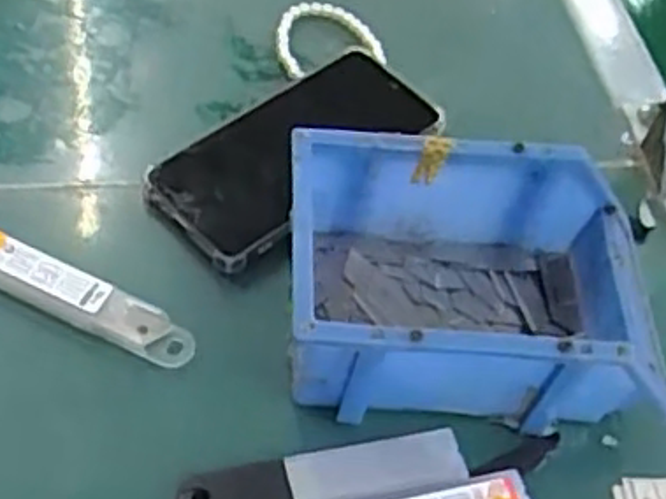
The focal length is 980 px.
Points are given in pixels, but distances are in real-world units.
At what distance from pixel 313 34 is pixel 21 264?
0.240 m

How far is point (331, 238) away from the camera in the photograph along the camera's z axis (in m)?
0.507

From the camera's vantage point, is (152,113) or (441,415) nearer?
(441,415)

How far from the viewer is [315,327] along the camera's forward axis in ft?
1.313

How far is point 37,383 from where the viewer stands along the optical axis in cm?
45.6

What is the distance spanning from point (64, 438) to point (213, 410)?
0.070 meters

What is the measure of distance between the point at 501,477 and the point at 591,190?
0.490 ft

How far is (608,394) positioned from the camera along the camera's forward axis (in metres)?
0.451

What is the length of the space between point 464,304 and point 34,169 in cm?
24.0

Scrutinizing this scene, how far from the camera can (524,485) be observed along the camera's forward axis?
442 millimetres

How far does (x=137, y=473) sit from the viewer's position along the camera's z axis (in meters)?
0.430

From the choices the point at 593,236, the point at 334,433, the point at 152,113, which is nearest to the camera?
the point at 334,433

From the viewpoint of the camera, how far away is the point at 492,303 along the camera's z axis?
500mm

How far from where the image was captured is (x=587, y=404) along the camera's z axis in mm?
467

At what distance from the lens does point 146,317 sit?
46.9cm

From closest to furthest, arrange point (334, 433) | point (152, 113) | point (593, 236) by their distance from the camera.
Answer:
point (334, 433)
point (593, 236)
point (152, 113)

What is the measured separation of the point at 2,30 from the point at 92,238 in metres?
0.160

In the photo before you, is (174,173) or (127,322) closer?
(127,322)

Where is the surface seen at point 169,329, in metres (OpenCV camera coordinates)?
(-0.079, 0.039, 0.471)

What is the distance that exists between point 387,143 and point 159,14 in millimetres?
217

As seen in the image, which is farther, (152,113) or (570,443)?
(152,113)

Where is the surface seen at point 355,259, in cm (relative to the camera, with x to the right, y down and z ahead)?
(1.1, 0.5, 50.5)

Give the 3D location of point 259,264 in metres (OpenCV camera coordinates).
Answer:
(-0.038, 0.008, 0.502)
